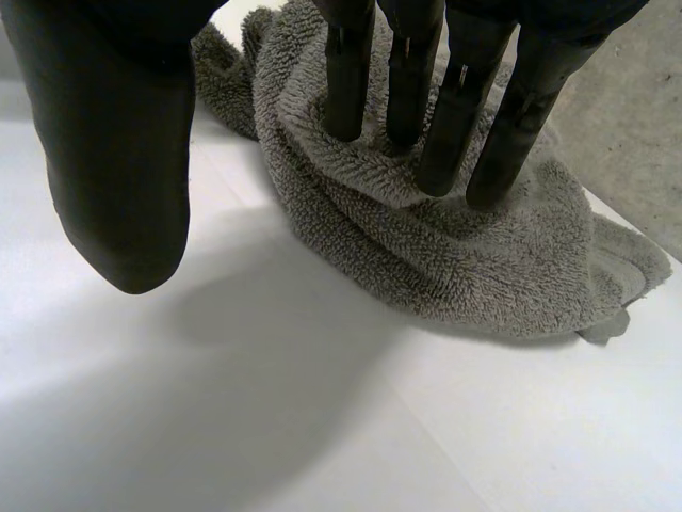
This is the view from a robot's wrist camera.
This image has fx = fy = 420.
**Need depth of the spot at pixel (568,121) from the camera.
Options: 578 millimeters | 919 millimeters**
578 millimeters

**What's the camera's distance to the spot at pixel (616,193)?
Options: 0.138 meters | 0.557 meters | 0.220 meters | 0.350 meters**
0.557 meters

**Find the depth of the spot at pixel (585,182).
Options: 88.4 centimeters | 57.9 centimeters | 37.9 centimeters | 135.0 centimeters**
57.9 centimeters

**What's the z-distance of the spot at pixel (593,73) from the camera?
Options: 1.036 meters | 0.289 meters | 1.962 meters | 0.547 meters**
0.547 meters

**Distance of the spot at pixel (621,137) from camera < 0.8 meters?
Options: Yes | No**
Yes

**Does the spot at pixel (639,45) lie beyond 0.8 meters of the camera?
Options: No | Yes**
No

